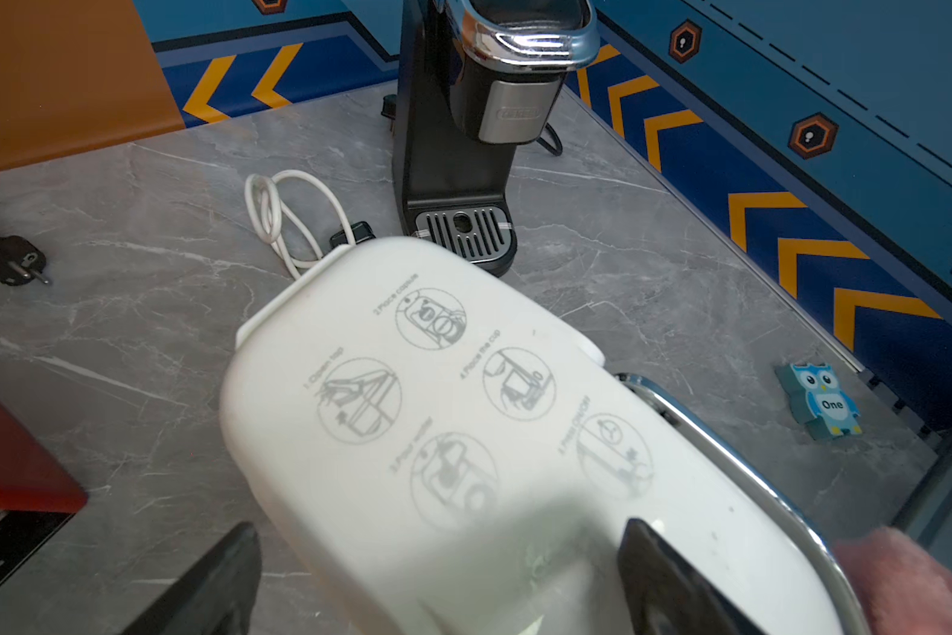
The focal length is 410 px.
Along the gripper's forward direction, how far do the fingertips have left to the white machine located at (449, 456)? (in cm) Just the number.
1.7

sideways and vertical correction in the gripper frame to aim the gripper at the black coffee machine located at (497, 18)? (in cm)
3.3 right / 12.5 up

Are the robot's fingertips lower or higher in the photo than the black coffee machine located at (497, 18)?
lower

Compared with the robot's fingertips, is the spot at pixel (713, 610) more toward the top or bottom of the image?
bottom

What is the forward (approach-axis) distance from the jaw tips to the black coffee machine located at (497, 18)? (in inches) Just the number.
8.9

